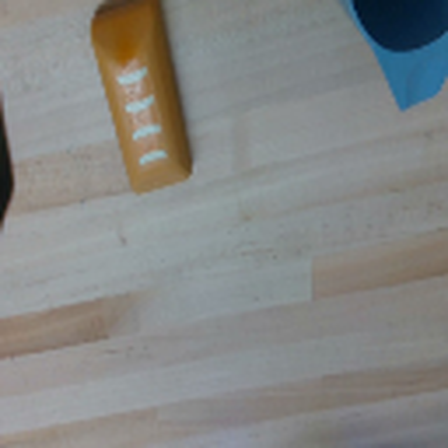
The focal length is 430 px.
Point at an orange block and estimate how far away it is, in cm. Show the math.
Position in the image: (141, 92)
Endpoints: (111, 99), (176, 86)
Size in the image = sqrt((176 - 111)**2 + (99 - 86)**2) = 66 px
Physical size ~ 4.5 cm
Depth = focal length * physical size / size in the image = 430 * 4.5 / 66 = 29.3 cm
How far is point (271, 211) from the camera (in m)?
0.36
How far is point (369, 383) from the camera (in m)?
0.44
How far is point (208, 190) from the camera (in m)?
0.35
